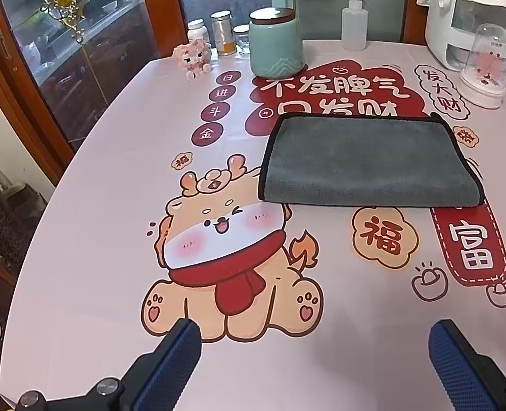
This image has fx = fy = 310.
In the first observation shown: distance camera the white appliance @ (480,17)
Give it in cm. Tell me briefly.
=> Close to 45.3 cm.
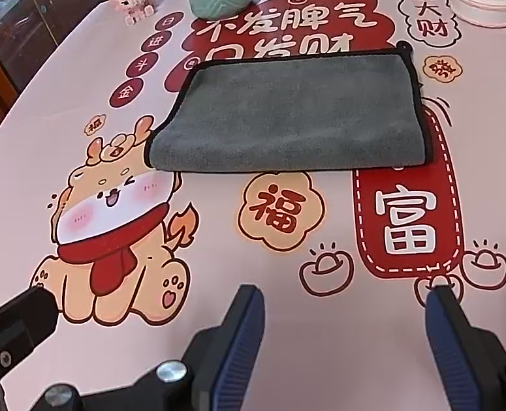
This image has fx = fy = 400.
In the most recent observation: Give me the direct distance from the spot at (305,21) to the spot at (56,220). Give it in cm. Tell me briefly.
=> Just about 44.5 cm.
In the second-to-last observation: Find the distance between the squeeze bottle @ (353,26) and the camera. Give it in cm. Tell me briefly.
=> The squeeze bottle @ (353,26) sits about 62.2 cm away.
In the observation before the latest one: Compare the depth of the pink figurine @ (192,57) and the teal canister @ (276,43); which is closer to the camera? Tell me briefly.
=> Should be the teal canister.
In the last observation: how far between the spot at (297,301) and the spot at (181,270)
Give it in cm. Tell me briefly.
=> Straight line: 11.3 cm.
